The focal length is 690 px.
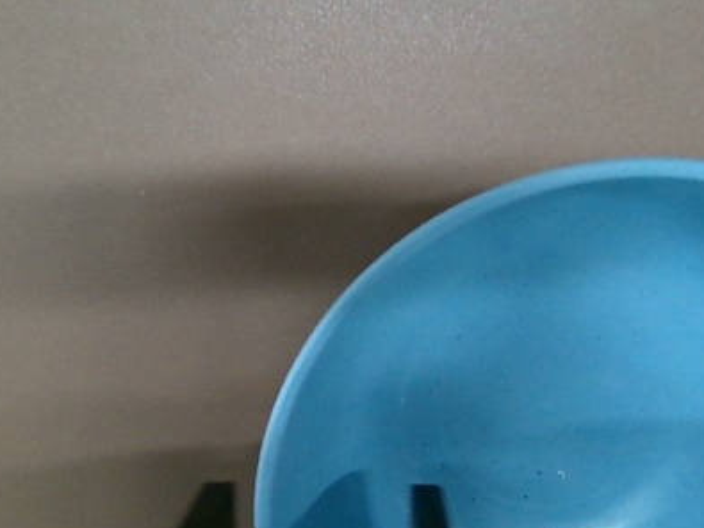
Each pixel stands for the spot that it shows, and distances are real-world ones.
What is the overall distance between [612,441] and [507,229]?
0.07 meters

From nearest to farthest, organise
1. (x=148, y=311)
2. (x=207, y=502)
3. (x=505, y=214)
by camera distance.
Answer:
(x=505, y=214) < (x=207, y=502) < (x=148, y=311)

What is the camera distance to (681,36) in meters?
0.16

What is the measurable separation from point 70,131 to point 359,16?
73mm

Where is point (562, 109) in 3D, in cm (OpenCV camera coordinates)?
(5.0, -3.7, 16.2)

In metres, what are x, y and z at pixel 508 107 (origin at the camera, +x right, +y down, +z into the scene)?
(0.037, -0.037, 0.162)

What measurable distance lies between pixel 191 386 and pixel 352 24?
0.320ft

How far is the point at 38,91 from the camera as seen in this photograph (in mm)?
163

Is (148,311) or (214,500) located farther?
(148,311)

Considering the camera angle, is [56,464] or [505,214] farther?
[56,464]

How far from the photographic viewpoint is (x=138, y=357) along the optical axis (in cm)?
17.6

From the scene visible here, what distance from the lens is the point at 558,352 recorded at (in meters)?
0.16

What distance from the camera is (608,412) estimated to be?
164 millimetres

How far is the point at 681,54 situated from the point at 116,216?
140mm

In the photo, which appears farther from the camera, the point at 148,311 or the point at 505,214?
the point at 148,311

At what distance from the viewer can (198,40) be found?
16.0 cm

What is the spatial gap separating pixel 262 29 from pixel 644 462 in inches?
5.42

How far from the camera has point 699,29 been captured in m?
0.16

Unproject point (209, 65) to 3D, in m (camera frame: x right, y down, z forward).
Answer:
(-0.033, -0.046, 0.161)

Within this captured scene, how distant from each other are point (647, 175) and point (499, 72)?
0.06 meters

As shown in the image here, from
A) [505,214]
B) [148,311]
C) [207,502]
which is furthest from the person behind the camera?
[148,311]

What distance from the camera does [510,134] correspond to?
0.537 feet

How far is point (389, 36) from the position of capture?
159mm
